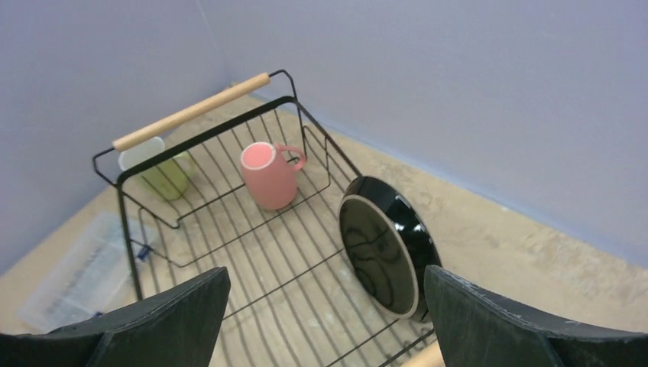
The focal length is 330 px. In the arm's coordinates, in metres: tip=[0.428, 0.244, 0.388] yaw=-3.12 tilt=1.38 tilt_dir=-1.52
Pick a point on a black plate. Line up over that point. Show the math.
Black plate: at (386, 245)
Going straight down, the gripper lands: below the picture
Offset right in the picture ≈ 0.044 m
Offset up in the picture ≈ 0.117 m
Picture right, in the arm's axes = (cos(yaw), sin(yaw)) = (cos(-3.12), sin(-3.12)) = (-1.000, -0.022)
Picture up, in the arm's axes = (-sin(yaw), cos(yaw)) = (0.022, -1.000)
Move = offset right · picture right + offset up · picture up = 0.044 · (-1.000, -0.022) + 0.117 · (0.022, -1.000) = (-0.041, -0.118) m
Target = tip + move = (0.428, 0.244) + (-0.041, -0.118) = (0.387, 0.126) m
Distance to move = √((-0.041)² + (-0.118)²) = 0.125 m
Already lined up (within 0.02 m)? 0.125 ≥ 0.02, so no
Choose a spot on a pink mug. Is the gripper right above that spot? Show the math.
Pink mug: at (269, 174)
Going straight down, the gripper lands: below the picture
Offset right in the picture ≈ -0.120 m
Offset up in the picture ≈ 0.269 m
Picture right, in the arm's axes = (cos(yaw), sin(yaw)) = (cos(-3.12), sin(-3.12)) = (-1.000, -0.022)
Picture up, in the arm's axes = (-sin(yaw), cos(yaw)) = (0.022, -1.000)
Move = offset right · picture right + offset up · picture up = -0.120 · (-1.000, -0.022) + 0.269 · (0.022, -1.000) = (0.126, -0.266) m
Target = tip + move = (0.428, 0.244) + (0.126, -0.266) = (0.554, -0.022) m
Distance to move = √(0.126² + (-0.266)²) = 0.294 m
Lined up (within 0.02 m)? 0.294 ≥ 0.02, so no
